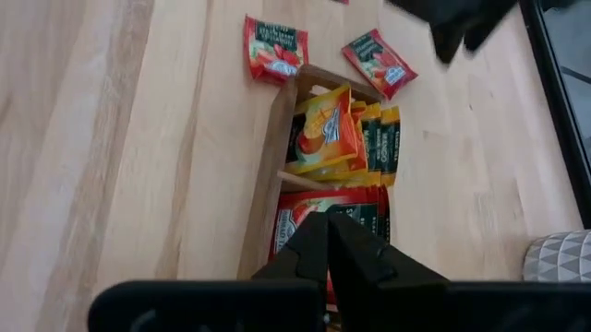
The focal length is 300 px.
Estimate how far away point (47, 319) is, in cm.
17.1
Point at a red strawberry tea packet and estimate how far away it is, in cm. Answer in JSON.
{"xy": [275, 42], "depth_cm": 28.5}
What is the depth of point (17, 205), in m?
0.181
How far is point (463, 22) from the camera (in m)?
0.255
